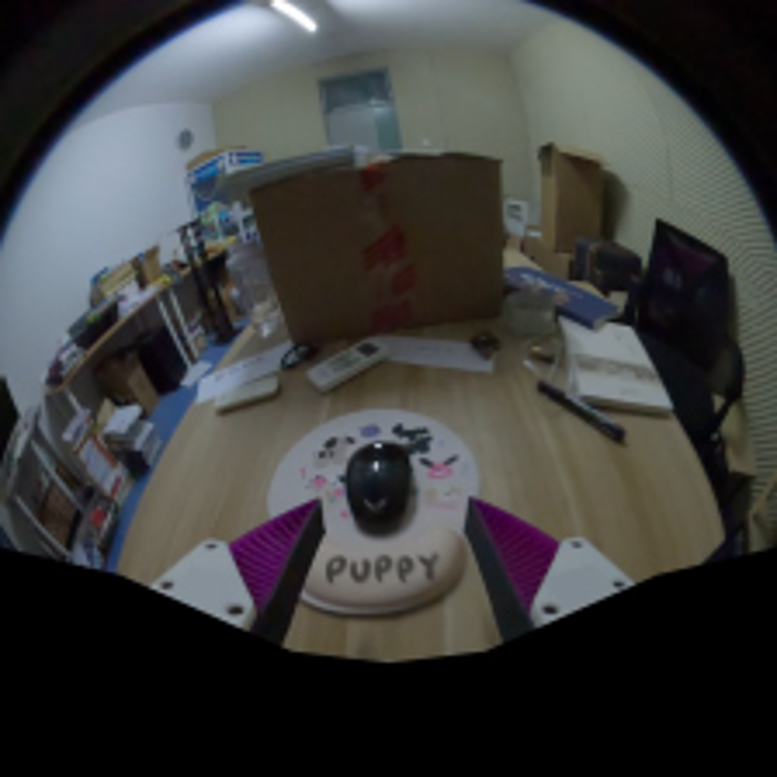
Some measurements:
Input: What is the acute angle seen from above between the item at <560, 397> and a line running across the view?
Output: Approximately 55 deg.
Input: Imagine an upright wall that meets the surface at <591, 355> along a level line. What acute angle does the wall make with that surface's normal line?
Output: Approximately 1 deg.
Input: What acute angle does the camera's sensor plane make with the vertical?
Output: Approximately 39 deg.
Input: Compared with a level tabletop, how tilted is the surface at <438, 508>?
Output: Approximately 1 deg.
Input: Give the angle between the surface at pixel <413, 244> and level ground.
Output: Approximately 90 deg.
